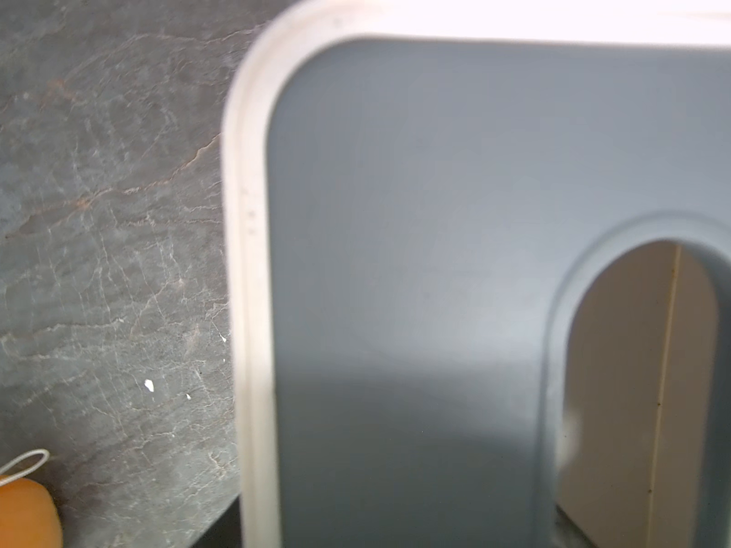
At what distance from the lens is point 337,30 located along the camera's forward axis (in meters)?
0.04

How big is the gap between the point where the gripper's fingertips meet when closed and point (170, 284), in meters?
0.25

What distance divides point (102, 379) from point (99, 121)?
20.6 cm

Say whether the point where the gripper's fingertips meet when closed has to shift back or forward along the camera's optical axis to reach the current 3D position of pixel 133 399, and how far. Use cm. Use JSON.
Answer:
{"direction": "forward", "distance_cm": 18.3}

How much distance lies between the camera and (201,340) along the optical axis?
275 millimetres

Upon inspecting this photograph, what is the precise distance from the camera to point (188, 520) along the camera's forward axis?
10.87 inches

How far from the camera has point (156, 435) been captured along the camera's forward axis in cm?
27.8

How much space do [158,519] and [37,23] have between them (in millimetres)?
409

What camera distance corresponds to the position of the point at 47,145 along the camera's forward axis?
0.932 feet

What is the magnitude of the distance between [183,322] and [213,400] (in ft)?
0.22

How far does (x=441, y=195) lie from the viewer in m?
0.05

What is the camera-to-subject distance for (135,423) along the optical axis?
0.916ft

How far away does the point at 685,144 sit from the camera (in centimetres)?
4.4

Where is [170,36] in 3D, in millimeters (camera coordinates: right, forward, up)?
(-168, 276, 194)

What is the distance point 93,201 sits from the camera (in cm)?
28.1

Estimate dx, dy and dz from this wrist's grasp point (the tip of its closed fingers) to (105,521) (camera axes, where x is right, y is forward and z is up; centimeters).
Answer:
(-22.1, 18.4, -14.4)

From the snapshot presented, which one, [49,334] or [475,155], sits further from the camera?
[49,334]

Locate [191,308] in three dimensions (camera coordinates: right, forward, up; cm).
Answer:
(-14.6, 27.6, -2.7)

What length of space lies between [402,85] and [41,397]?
15.05 inches

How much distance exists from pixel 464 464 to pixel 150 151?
12.97 inches

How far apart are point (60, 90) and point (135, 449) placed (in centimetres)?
29.4

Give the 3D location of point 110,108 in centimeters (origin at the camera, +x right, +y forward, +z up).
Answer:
(-21.7, 28.0, 13.4)

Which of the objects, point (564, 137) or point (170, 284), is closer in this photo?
point (564, 137)

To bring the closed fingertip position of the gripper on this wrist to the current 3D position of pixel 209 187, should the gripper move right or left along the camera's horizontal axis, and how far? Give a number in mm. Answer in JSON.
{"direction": "left", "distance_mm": 141}

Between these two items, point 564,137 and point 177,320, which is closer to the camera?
point 564,137
